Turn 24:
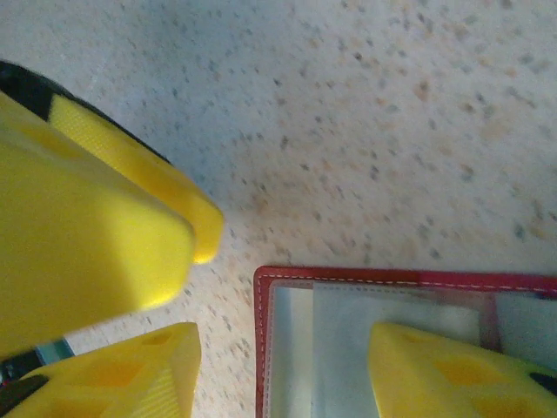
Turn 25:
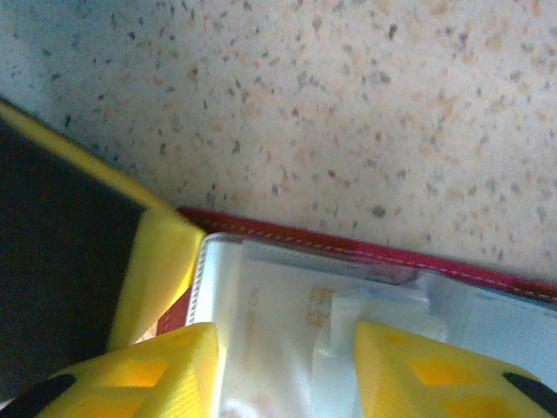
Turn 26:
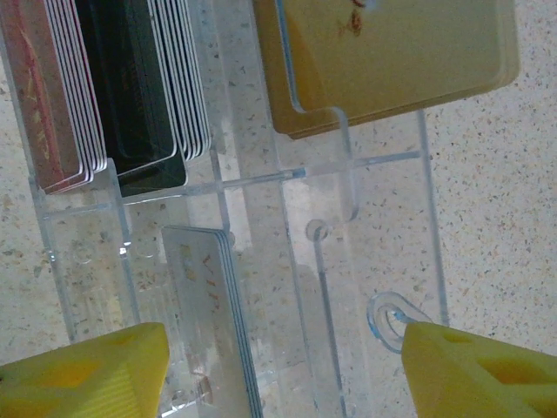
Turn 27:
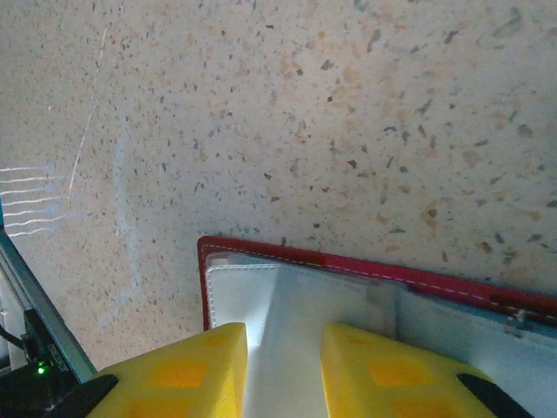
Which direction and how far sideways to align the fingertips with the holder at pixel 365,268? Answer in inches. 0.8 to the right
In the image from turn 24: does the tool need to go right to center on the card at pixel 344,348 Yes.
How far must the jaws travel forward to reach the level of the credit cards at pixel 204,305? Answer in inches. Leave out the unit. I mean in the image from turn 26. 0.4
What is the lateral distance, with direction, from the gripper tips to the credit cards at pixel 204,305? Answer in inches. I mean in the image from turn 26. 0.9 to the left
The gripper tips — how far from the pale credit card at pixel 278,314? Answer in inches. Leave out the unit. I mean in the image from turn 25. 0.4
